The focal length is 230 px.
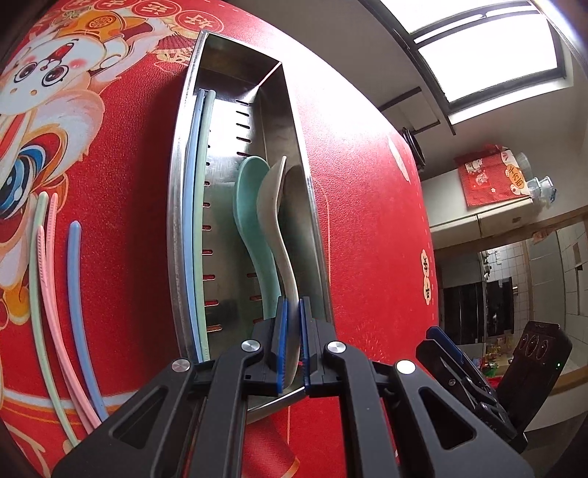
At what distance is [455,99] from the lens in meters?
1.057

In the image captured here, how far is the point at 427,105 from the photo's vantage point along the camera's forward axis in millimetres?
1035

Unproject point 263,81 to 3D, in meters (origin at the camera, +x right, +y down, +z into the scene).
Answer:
(-0.030, -0.172, 0.192)

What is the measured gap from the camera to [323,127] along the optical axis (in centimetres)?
26.0

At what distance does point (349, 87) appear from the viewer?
0.377 meters

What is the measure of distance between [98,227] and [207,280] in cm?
7.6

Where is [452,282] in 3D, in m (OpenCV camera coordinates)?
(2.384, 0.556, 2.731)

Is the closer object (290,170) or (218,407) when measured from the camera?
(218,407)

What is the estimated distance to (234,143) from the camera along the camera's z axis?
165 millimetres

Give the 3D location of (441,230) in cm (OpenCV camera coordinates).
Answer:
(111.5, -10.8, 143.1)

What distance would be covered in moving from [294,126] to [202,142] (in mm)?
70

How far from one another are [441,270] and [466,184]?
2074mm

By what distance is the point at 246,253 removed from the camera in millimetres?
153

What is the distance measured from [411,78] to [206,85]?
1305 millimetres

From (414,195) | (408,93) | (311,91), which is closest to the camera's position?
(311,91)

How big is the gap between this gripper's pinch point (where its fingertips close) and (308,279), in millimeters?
22

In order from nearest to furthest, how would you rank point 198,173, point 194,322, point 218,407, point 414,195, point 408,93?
point 218,407
point 194,322
point 198,173
point 414,195
point 408,93

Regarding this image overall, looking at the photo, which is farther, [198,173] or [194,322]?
[198,173]

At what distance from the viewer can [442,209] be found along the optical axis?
142.8 centimetres

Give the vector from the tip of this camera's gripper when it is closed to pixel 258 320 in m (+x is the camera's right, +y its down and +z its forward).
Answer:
(-0.023, 0.017, 0.016)

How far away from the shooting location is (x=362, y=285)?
9.35 inches

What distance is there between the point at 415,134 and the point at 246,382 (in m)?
1.715

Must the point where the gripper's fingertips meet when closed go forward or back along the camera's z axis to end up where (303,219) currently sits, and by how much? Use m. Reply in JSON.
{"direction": "forward", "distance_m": 0.020}

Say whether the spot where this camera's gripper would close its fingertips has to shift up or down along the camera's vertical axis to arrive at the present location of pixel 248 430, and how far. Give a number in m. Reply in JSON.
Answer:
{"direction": "down", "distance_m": 0.096}

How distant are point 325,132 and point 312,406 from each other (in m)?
0.300

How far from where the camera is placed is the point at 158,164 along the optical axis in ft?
0.401

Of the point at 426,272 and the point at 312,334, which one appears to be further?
the point at 426,272
